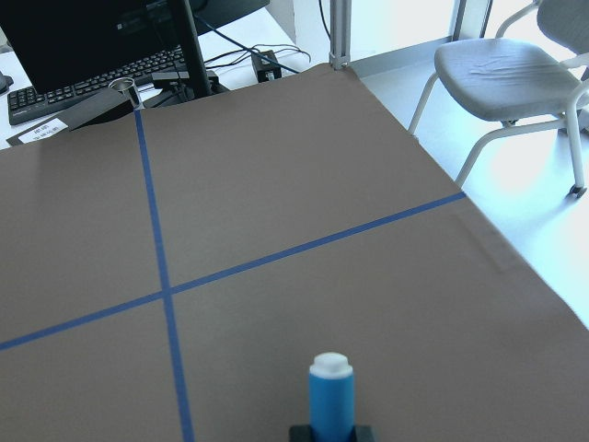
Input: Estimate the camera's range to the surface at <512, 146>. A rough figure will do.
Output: ~2.0 m
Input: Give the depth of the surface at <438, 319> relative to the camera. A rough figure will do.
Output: ~0.5 m
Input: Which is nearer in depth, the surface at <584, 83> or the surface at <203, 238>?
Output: the surface at <203, 238>
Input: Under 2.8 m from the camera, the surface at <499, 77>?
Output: yep
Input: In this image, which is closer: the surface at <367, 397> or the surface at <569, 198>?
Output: the surface at <367, 397>
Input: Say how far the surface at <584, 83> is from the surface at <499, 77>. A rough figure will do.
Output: ~0.3 m
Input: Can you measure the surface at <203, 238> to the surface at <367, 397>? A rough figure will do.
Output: ~0.3 m
